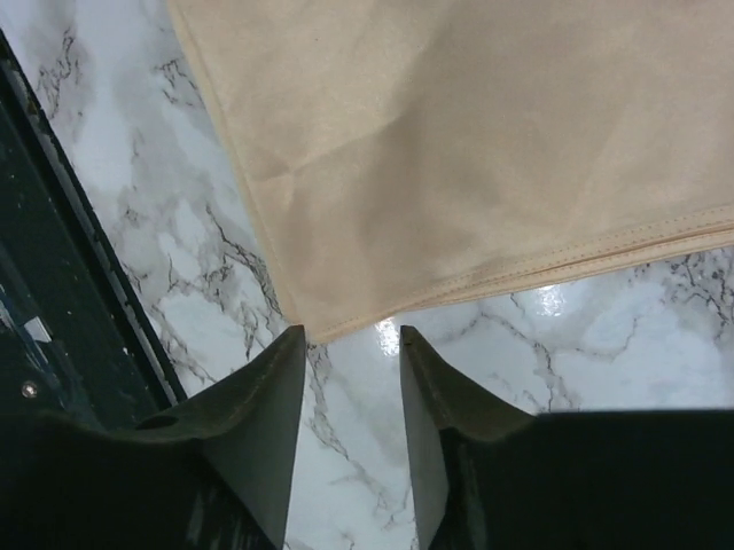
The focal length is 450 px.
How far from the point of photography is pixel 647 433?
3.3cm

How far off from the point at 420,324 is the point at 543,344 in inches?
2.28

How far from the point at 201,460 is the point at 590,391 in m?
0.205

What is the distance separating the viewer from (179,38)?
0.598 feet

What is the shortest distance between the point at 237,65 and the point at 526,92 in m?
0.116

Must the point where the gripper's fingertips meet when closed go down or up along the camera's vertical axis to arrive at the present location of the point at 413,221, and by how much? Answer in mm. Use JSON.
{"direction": "up", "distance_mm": 44}

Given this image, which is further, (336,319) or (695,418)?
(336,319)

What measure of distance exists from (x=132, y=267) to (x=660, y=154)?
9.66 inches

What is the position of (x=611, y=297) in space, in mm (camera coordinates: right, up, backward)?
(106, -9, -196)

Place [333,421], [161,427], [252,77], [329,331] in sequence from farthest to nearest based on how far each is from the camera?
[333,421] > [329,331] > [252,77] > [161,427]

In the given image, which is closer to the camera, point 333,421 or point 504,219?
point 504,219

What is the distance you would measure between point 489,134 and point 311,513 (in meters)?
0.247

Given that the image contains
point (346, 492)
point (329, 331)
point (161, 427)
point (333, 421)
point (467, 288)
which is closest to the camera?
point (161, 427)

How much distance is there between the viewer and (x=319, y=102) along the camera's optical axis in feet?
0.603

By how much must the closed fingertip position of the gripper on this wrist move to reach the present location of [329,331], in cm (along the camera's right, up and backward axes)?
(-1.4, -0.8, -7.8)

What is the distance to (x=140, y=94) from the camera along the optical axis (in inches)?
7.67

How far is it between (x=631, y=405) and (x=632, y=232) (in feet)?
0.290

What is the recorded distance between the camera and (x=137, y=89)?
0.194 metres

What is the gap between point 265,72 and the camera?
0.182 m

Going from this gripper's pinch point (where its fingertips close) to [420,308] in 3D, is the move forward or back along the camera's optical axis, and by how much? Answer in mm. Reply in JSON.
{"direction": "forward", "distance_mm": 65}

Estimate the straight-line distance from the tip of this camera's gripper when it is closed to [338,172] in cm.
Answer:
7.9

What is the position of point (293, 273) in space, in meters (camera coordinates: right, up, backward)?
(-0.037, 0.002, -0.217)

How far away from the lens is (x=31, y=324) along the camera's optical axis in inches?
10.19

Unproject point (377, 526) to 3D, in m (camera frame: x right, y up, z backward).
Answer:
(0.005, -0.155, -0.278)

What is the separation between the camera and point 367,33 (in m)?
0.170

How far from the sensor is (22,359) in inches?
10.54

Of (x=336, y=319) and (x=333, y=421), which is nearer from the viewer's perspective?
(x=336, y=319)
